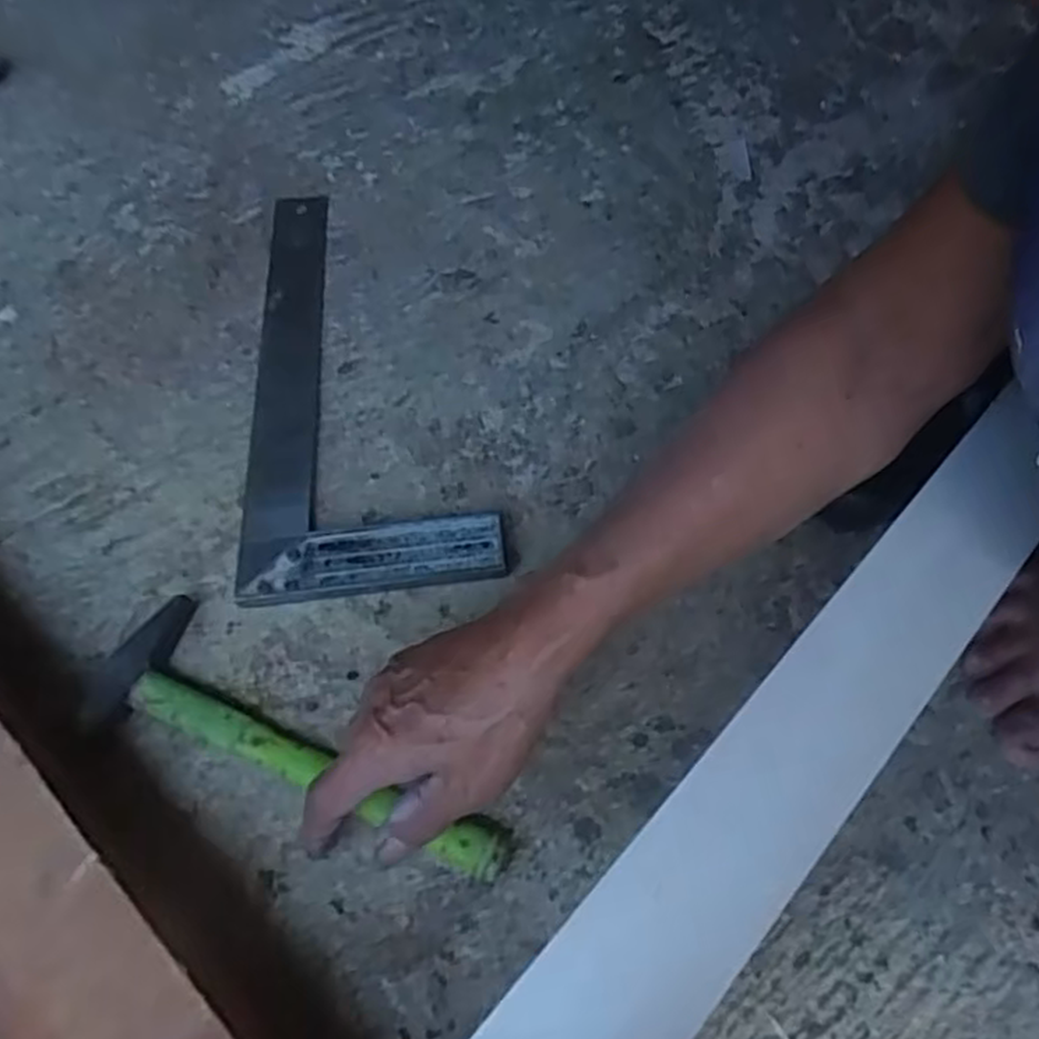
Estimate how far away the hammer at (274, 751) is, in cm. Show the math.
Opposite edges: (94, 668), (510, 835)
True size across the line of sight ≈ 23.7 cm
Size in the image = √((510 − 94)² + (835 − 668)²) = 448 px
Focal length ≈ 830 px
Distance from the camera = focal length × true size / size in the image = 830 × 23.7 / 448 = 43.9 cm
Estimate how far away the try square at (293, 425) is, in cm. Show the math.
Opposite edges: (319, 195), (319, 600)
True size across the line of sight ≈ 28.3 cm
Size in the image = 600 − 195 = 405 px
Distance from the camera = focal length × true size / size in the image = 830 × 28.3 / 405 = 58.0 cm
